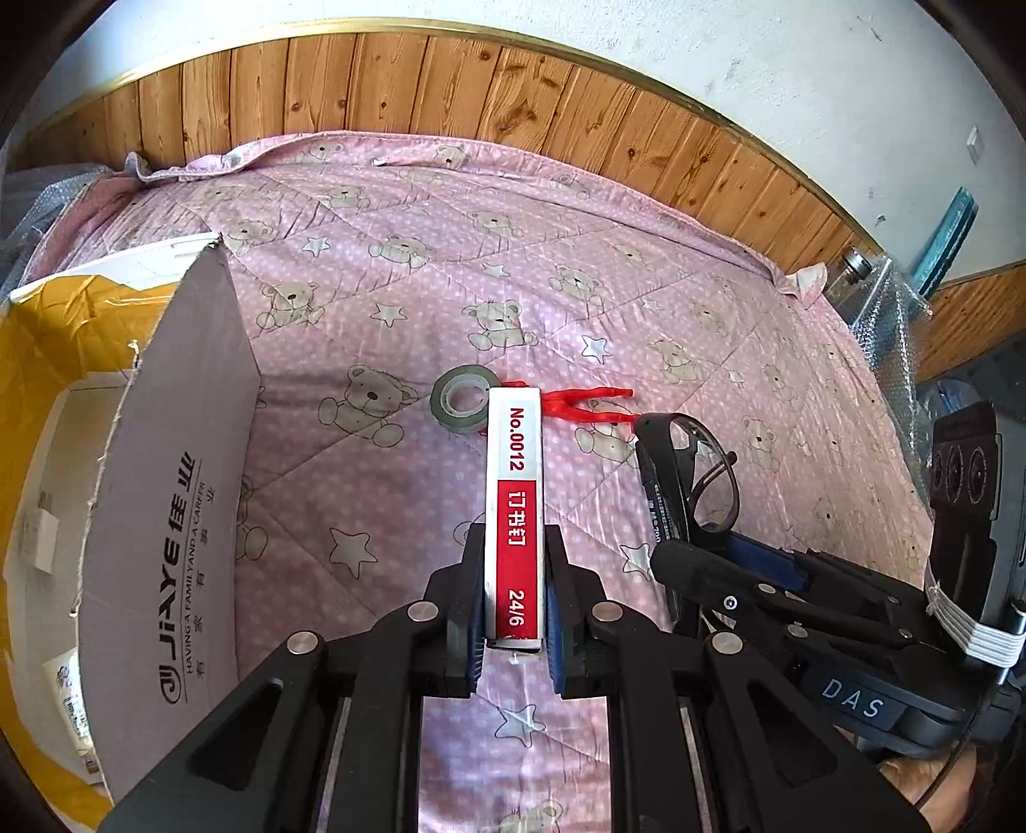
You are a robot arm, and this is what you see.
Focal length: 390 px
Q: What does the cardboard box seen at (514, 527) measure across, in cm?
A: 1.4 cm.
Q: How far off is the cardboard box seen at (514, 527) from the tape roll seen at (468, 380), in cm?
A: 17.9 cm.
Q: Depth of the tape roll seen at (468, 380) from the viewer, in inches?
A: 10.3 in.
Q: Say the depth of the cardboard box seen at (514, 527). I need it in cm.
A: 9.6 cm.
